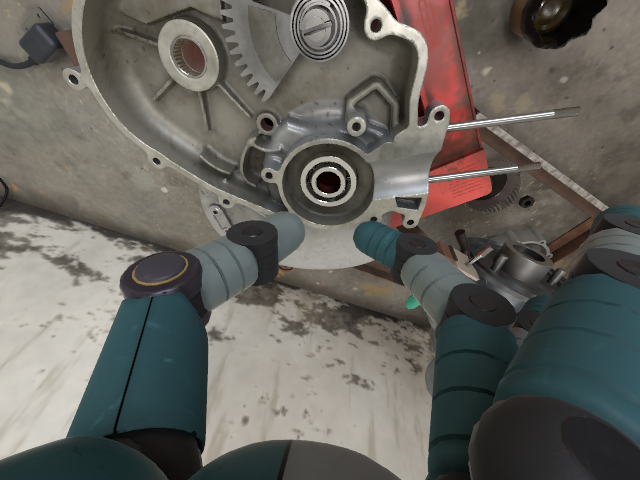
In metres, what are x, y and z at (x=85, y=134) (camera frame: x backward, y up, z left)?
(-0.544, 0.213, 0.473)

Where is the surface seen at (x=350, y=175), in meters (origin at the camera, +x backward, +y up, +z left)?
(-0.262, 0.063, -0.030)

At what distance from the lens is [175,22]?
0.20 metres

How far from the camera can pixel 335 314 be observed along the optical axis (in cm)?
78.6

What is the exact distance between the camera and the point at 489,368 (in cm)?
9.6

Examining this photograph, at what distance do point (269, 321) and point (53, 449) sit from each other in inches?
26.61

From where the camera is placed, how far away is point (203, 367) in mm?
102

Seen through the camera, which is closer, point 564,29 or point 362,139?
point 362,139

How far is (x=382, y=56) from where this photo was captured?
219mm

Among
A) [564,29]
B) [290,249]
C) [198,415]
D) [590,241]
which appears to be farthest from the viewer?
[564,29]

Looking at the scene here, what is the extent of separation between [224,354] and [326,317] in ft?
0.94

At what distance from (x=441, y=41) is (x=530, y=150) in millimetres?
325

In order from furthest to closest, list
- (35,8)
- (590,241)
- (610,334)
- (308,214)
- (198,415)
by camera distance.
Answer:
(35,8) → (308,214) → (590,241) → (198,415) → (610,334)

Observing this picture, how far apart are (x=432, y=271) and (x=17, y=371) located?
2.281ft

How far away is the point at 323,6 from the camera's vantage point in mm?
191

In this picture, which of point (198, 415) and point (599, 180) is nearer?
point (198, 415)

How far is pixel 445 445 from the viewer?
81 mm

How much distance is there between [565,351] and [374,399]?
69.6 centimetres

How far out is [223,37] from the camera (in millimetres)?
220

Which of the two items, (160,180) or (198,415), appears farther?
(160,180)

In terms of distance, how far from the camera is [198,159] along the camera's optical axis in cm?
28.3

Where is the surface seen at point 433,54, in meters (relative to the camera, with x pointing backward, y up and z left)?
(-0.252, 0.173, -0.106)

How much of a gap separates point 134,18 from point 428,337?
93.9cm
